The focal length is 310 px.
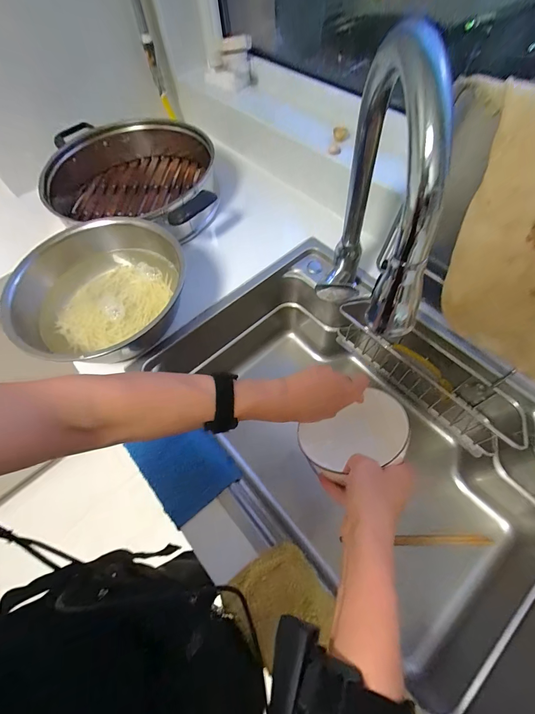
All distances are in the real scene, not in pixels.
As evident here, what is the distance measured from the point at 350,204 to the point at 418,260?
0.23 meters

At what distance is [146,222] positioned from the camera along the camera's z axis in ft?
1.81

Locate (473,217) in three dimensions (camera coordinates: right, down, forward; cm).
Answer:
(25.4, -17.1, 37.5)

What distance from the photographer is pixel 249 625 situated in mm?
339

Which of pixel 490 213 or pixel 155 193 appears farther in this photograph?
pixel 155 193

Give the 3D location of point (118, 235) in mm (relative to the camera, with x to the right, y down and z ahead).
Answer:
(-280, -229, 575)

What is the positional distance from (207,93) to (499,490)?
1103mm

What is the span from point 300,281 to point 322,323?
0.11 m

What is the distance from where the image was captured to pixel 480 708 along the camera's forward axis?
0.37 meters

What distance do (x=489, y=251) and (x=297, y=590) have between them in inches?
18.86

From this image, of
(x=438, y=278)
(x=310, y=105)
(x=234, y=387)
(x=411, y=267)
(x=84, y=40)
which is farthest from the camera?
(x=310, y=105)

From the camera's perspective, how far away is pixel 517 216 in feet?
1.15

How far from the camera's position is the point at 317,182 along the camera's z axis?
626 mm

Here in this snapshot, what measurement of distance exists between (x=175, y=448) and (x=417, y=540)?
1.520 feet

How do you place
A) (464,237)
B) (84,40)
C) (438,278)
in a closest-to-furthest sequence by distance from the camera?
(464,237), (438,278), (84,40)

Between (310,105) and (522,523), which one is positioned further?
(310,105)

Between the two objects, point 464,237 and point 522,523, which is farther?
point 522,523

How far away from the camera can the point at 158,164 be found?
78.5 cm

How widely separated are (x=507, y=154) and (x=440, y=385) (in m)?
0.32

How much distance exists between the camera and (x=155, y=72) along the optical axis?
72.3 centimetres

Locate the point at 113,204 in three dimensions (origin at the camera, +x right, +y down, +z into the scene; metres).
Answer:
(-0.365, -0.363, 0.725)

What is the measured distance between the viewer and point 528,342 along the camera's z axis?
404 millimetres

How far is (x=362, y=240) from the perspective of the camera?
1.964 feet
